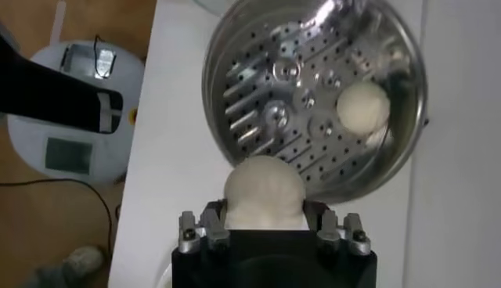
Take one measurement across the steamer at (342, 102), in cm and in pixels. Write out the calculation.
True size ~ 28.8 cm
Opposite edges: (203, 102), (427, 102)
Size in the image = 427 - 203 = 224 px
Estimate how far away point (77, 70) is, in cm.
105.2
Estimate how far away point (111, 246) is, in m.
1.229
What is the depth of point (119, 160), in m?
1.006
